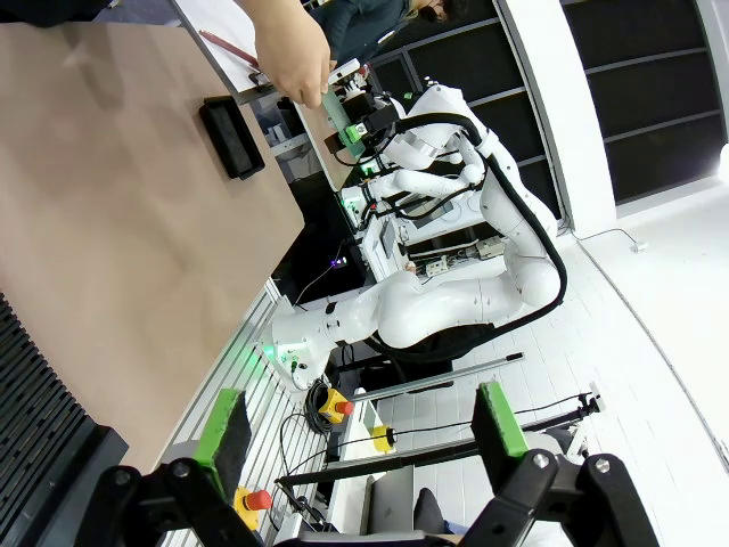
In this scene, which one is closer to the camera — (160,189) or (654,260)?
(160,189)

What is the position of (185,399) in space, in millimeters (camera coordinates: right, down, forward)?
(-243, 163, 512)

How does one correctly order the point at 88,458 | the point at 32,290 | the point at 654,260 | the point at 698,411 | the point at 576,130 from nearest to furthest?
the point at 88,458
the point at 32,290
the point at 698,411
the point at 654,260
the point at 576,130

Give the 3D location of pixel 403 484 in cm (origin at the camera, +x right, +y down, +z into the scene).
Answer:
(11.3, 57.4, 105.9)

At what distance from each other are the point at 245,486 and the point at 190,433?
0.179 m

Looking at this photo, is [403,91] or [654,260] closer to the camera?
[654,260]

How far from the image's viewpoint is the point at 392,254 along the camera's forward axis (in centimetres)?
260.4

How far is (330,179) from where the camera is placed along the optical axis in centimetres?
199.3

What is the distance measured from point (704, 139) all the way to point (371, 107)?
5840 mm

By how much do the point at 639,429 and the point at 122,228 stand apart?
301.1 cm

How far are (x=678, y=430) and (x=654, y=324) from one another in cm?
114.4

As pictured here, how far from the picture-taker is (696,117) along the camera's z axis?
3815 mm

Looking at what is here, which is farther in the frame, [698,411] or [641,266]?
[641,266]

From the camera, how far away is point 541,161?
4.620 m

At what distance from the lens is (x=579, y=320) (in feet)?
11.349

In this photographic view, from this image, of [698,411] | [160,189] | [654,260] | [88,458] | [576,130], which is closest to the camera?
[88,458]

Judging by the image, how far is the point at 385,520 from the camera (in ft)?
3.287

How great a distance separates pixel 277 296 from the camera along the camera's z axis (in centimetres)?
114.9

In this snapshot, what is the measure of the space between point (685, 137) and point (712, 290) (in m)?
2.506

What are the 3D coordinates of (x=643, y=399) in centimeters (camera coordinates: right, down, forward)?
(201.3, 86.1, 241.6)

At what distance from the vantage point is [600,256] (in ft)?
13.454

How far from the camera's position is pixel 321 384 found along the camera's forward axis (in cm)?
116.3

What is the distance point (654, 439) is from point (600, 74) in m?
3.904
